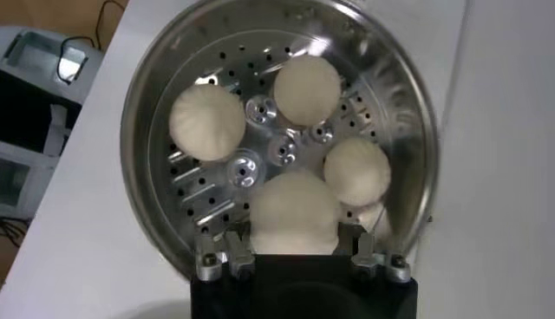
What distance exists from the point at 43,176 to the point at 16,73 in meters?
0.301

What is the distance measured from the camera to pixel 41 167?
2.696 ft

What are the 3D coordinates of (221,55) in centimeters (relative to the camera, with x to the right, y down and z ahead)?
(-6.6, -11.9, 31.8)

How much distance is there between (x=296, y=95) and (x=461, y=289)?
47.0cm

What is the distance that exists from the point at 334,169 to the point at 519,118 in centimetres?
50.5

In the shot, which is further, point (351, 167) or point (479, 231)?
point (479, 231)

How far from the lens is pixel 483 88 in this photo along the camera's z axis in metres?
0.549

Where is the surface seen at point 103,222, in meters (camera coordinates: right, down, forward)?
(-0.252, 0.087, 0.400)

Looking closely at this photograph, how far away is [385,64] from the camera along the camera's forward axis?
0.303 meters

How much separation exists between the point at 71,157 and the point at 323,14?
0.388m

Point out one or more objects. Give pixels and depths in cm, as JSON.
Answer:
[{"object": "steamer", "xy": [152, 82], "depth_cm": 24.9}]

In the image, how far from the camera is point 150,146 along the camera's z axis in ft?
0.885

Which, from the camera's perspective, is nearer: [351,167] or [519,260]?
[351,167]

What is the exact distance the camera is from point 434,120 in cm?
28.3

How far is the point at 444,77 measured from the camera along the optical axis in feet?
1.853

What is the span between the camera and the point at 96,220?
0.399 m

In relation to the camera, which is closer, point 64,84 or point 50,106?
point 50,106

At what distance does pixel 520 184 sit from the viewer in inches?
21.66
